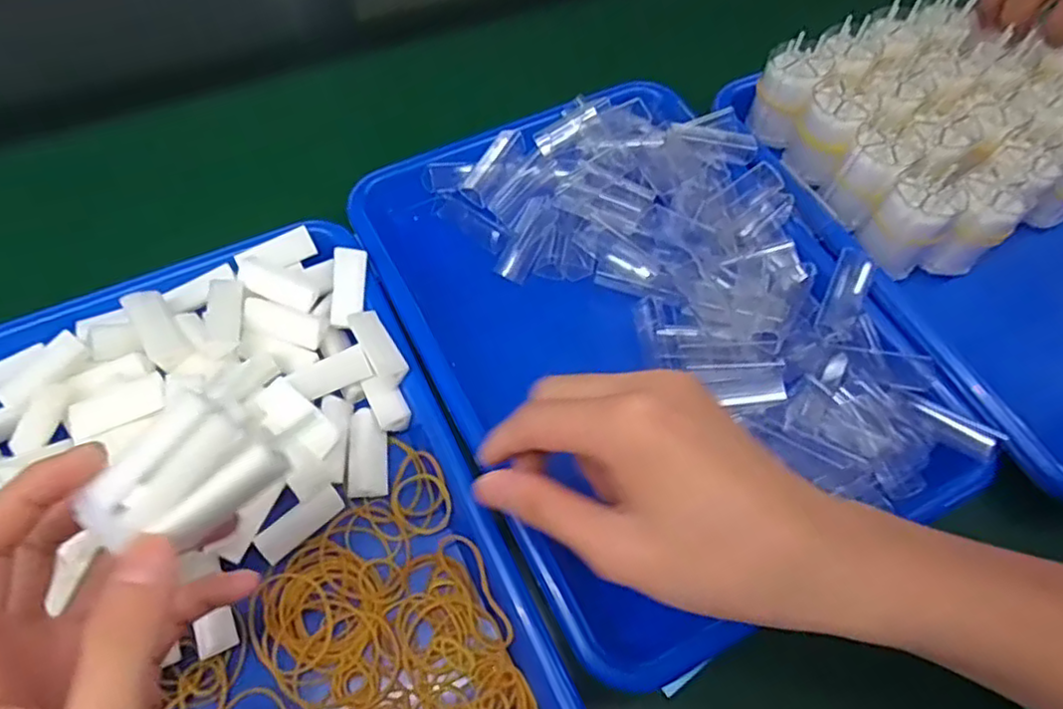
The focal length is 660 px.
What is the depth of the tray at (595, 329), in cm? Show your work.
Opposite edges: (429, 150), (745, 637)
True size ≈ 34.2 cm
Size in pixels = √((745 − 429)² + (637 − 150)²) = 581 px
Distance from the camera = focal length × true size / size in pixels = 660 × 34.2 / 581 = 38.9 cm
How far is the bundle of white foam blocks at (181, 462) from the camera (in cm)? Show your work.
Opposite edges: (106, 550), (255, 416)
True size ≈ 6.7 cm
Size in pixels = √((255 − 106)² + (550 − 416)²) = 200 px
Distance from the camera = focal length × true size / size in pixels = 660 × 6.7 / 200 = 22.1 cm
